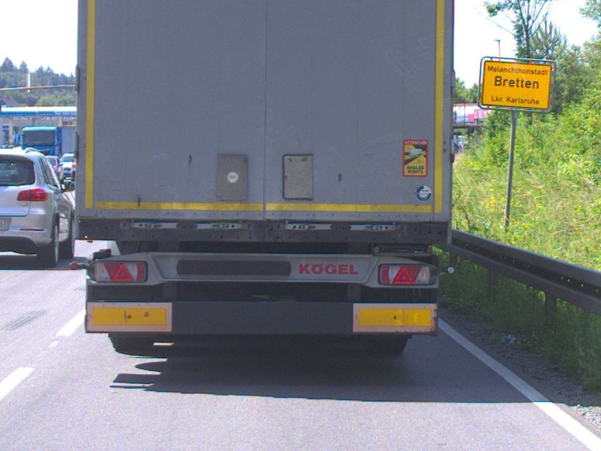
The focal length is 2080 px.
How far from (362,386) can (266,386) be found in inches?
26.7

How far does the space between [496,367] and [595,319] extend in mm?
1198

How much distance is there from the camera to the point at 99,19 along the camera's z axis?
542 inches

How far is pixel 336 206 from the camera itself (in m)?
13.8

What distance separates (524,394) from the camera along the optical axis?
1409 cm

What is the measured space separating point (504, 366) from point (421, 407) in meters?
2.77

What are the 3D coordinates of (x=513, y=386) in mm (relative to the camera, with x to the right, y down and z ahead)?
(1473, 1104, 14369)

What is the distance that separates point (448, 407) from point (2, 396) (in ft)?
9.44

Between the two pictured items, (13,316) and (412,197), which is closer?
(412,197)

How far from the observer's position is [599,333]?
15627 millimetres

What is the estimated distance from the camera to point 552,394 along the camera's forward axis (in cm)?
1408

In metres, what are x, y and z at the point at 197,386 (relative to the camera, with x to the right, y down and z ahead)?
(-0.70, 1.09, 14.23)

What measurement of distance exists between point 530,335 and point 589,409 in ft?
17.2

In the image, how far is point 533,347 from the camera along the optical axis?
17719 mm

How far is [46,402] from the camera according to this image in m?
13.5

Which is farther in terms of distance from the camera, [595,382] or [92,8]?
[595,382]

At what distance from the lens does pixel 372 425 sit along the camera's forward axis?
12.4 meters

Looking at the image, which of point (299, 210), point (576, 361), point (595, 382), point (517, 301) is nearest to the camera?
point (299, 210)

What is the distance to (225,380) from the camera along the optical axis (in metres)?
14.6

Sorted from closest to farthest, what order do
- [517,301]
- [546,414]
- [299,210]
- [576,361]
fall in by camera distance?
[546,414] → [299,210] → [576,361] → [517,301]

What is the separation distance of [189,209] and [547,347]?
189 inches

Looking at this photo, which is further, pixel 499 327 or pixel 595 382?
pixel 499 327

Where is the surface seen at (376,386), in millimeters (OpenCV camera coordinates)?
(522, 1099, 14367)
